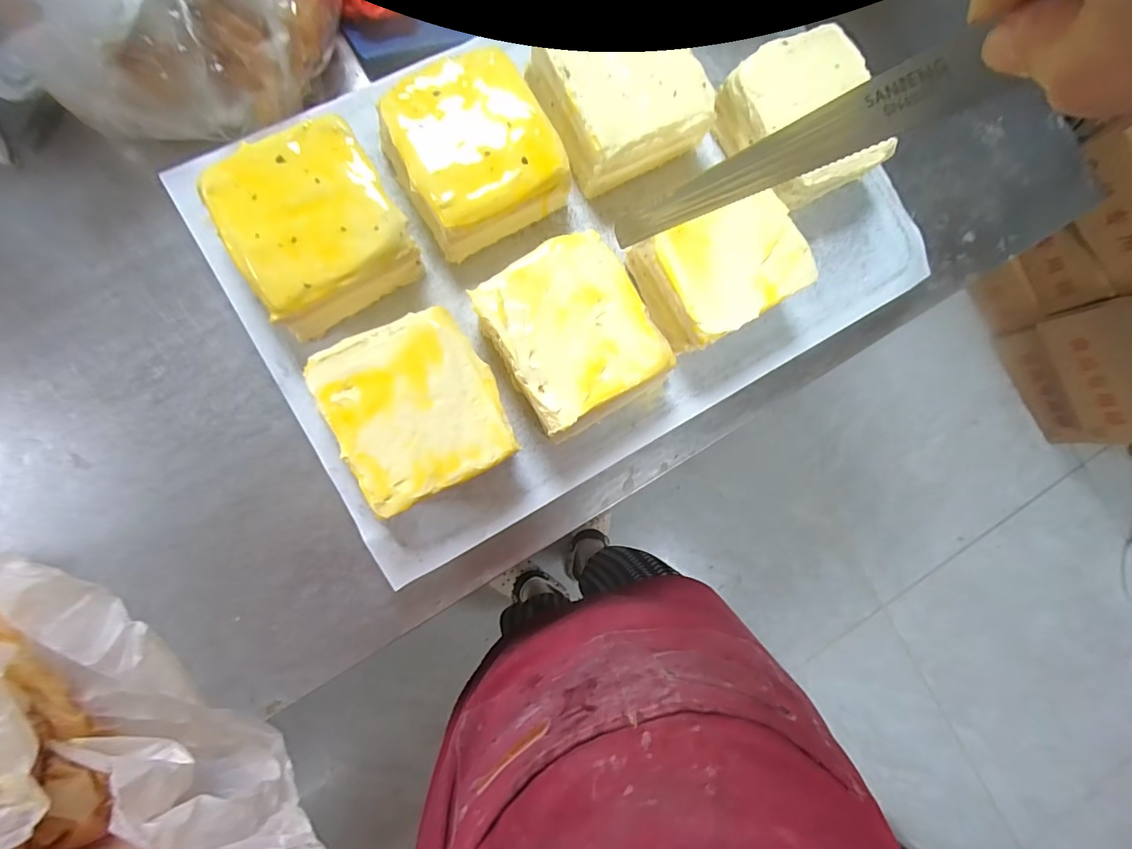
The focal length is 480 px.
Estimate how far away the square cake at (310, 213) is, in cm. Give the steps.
Edges: (242, 143), (345, 319)
Actual size ≈ 15.8 cm
Size in the image = √((345 - 242)² + (319 - 143)²) = 204 px
Depth = focal length · actual size / size in the image = 480 · 15.8 / 204 = 37.2 cm
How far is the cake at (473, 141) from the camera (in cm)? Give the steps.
Edges: (428, 63), (516, 232)
Actual size ≈ 15.5 cm
Size in the image = √((516 - 428)² + (232 - 63)²) = 191 px
Depth = focal length · actual size / size in the image = 480 · 15.5 / 191 = 39.0 cm
